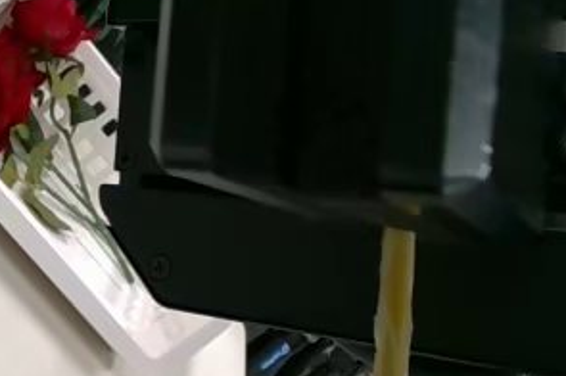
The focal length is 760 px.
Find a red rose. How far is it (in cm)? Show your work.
Pixel: (52, 20)
Edges: (23, 41), (75, 9)
Size in the image = sqrt((75 - 23)^2 + (41 - 9)^2) = 61 px
Physical size: about 6.2 cm
Distance from the camera = focal length * physical size / size in the image = 760 * 6.2 / 61 = 77.2 cm
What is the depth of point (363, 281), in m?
0.104
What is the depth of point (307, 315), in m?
0.110
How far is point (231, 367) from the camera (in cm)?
91.9
